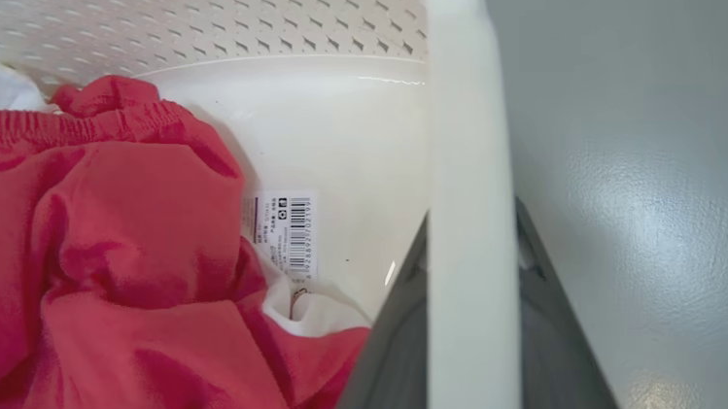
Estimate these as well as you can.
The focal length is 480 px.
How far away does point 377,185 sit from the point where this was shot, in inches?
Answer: 8.7 in
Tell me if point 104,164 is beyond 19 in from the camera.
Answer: Nope
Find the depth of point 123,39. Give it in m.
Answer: 0.225 m
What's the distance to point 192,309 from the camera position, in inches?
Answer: 7.2 in
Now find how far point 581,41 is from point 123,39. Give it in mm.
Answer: 204 mm
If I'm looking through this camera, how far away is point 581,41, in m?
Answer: 0.202 m
